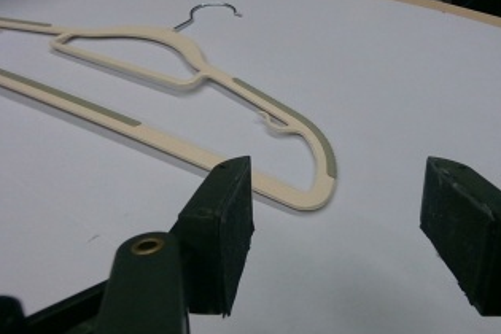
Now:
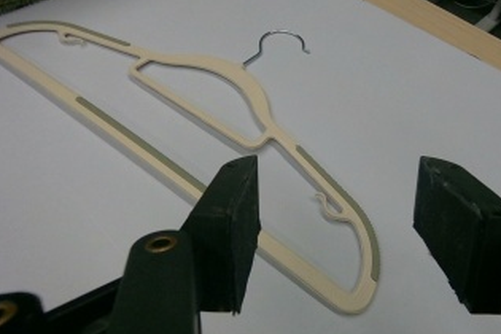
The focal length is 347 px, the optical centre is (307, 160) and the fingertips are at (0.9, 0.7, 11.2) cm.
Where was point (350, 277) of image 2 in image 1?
[305, 179]
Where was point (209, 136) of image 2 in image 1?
[140, 86]
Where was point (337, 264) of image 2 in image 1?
[290, 170]
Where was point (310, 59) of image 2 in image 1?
[243, 20]
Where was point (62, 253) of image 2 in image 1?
out of view
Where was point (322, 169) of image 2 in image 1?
[260, 92]
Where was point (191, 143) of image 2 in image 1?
[120, 94]
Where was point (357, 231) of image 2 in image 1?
[306, 139]
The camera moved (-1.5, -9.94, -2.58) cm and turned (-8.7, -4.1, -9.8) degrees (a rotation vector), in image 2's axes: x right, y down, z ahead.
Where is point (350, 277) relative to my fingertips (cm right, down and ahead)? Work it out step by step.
Same point in image 1: (305, 179)
Lens distortion: small
Without the rotation = (305, 179) rotated by (8.7, 4.1, 9.8) degrees = (331, 128)
Shift in y = 128 − 277 = -149 px
Pixels from centre = 128 − 160 = -32 px
Depth = (focal length × move down − pixels from centre × move ahead) / shift = (347 × (-9.94) − (-32) × (-2.58)) / (-149) = (-3449.18 − 82.56) / (-149) = -3531.74 / (-149) = 23.7 cm
Right of the camera = (x − centre x) × depth / focal length = (350 − 307) × 23.7 / 347 = 2.9 cm
Down from the camera = (y − centre y) × depth / focal length = (277 − 160) × 23.7 / 347 = 8.0 cm
From the fingertips = (right, down, depth) − fingertips = (2.9, 8.0, 23.7) − (0.9, 0.7, 11.2) = (2.0, 7.3, 12.5) cm
Is that point where the fingertips would close? no
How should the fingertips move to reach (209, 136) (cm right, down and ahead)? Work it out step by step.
Same point in image 1: (140, 86)
Lens distortion: small
Without the rotation = (140, 86) rotated by (8.7, 4.1, 9.8) degrees = (182, 6)
Shift in y = 6 − 136 = -130 px
Pixels from centre = 6 − 160 = -154 px
Depth = (focal length × move down − pixels from centre × move ahead) / shift = (347 × (-9.94) − (-154) × (-2.58)) / (-130) = (-3449.18 − 397.32) / (-130) = -3846.5 / (-130) = 29.6 cm
Right of the camera = (x − centre x) × depth / focal length = (209 − 307) × 29.6 / 347 = -8.4 cm
Down from the camera = (y − centre y) × depth / focal length = (136 − 160) × 29.6 / 347 = -2.0 cm
From the fingertips = (right, down, depth) − fingertips = (-8.4, -2.0, 29.6) − (0.9, 0.7, 11.2) = (-9.3, -2.7, 18.4) cm
Is that point where the fingertips would close? no
